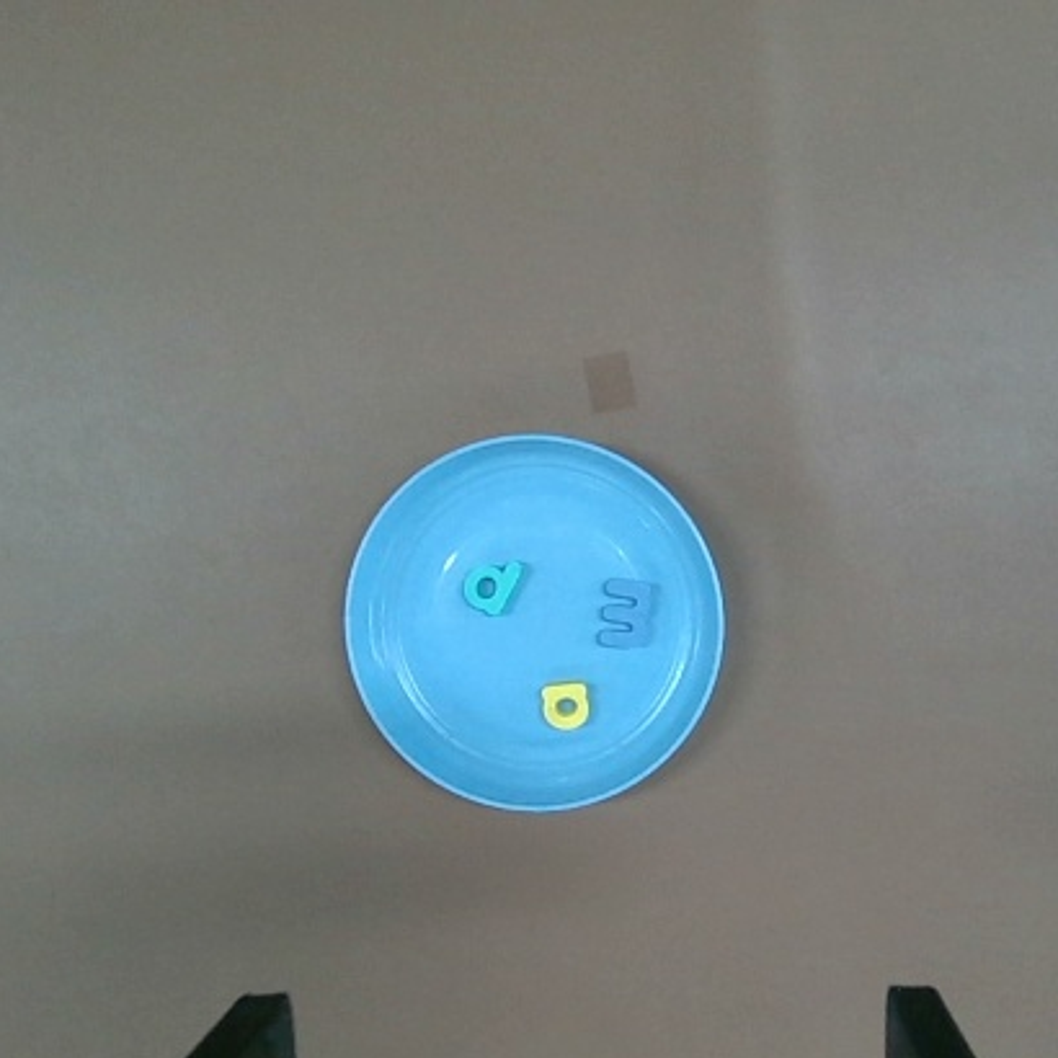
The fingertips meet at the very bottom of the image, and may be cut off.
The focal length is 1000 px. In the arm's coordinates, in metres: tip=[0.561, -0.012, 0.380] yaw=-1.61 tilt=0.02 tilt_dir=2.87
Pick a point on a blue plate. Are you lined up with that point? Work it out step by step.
Blue plate: at (532, 592)
Spot straight below the gripper: (643, 669)
Gap right in the picture ≈ -0.060 m
Gap up in the picture ≈ 0.043 m
Picture right, in the arm's axes = (cos(yaw), sin(yaw)) = (cos(-1.61), sin(-1.61)) = (-0.039, -0.999)
Picture up, in the arm's axes = (-sin(yaw), cos(yaw)) = (0.999, -0.039)
Move = gap right × picture right + gap up × picture up = -0.060 × (-0.039, -0.999) + 0.043 × (0.999, -0.039) = (0.045, 0.058) m
Target = tip + move = (0.561, -0.012) + (0.045, 0.058) = (0.606, 0.046) m
Length of the move = √(0.045² + 0.058²) = 0.073 m
Lined up (within 0.02 m)? 0.073 ≥ 0.02, so no
